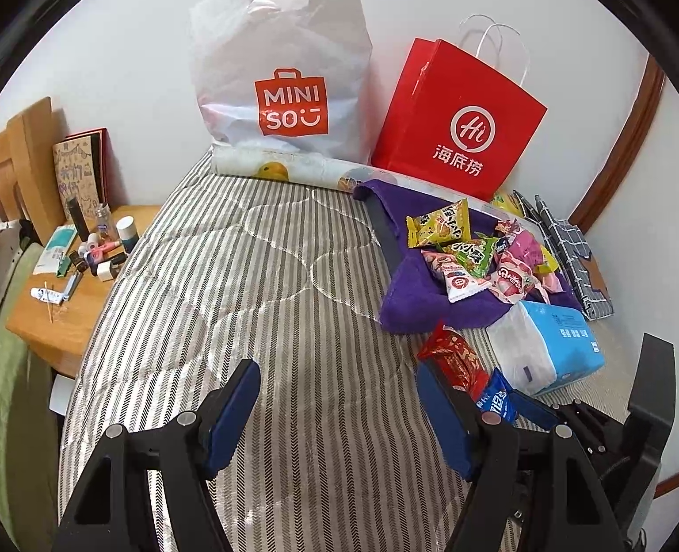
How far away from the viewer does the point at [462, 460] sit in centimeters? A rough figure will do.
About 6 cm

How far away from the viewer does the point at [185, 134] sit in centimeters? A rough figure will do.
About 42 cm

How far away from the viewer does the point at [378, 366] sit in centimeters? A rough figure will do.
About 19 cm

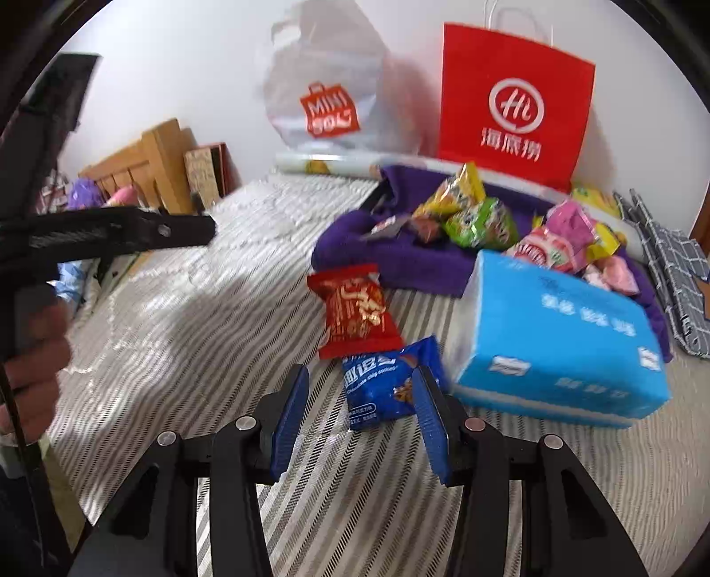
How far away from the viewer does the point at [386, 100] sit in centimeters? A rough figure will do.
About 32 cm

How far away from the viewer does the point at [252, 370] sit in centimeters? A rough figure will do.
About 17 cm

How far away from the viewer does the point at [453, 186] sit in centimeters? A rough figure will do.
About 26 cm

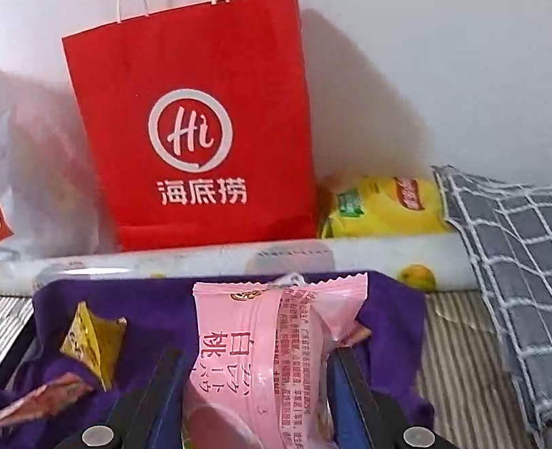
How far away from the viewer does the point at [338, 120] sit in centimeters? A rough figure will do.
About 48 cm

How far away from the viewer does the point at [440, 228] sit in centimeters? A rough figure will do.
About 43 cm

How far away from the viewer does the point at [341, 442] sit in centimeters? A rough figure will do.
About 9 cm

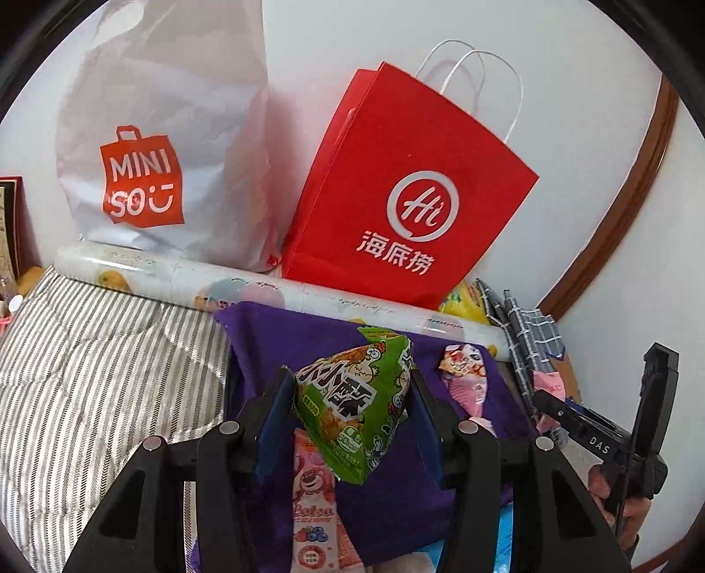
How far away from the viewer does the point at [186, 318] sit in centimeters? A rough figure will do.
About 22 cm

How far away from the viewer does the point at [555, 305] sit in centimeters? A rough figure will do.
About 58 cm

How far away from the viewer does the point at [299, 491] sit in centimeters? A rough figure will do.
About 13 cm

